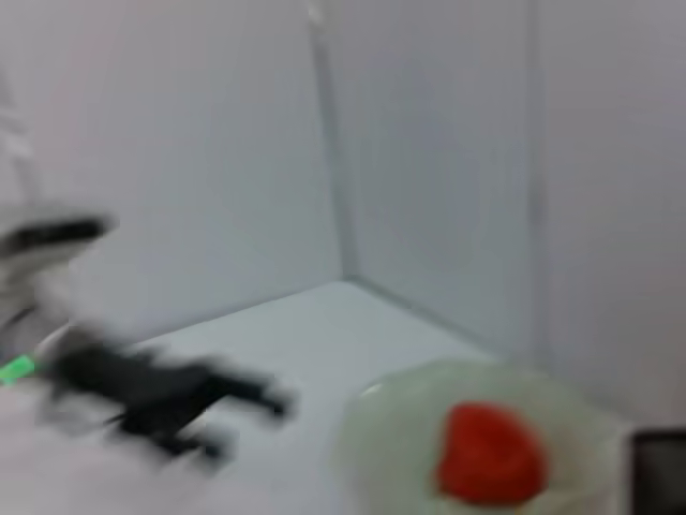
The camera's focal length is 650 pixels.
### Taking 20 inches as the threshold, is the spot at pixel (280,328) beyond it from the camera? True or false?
True.

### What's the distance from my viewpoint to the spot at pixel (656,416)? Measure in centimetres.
Maybe 56.1 centimetres.

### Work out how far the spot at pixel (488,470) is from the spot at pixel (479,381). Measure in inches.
My estimate is 4.8 inches.

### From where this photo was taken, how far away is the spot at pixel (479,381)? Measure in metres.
The depth is 0.608 metres.

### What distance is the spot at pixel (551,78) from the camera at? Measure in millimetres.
Its depth is about 545 millimetres.

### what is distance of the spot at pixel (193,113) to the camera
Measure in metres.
Close to 0.842 metres.

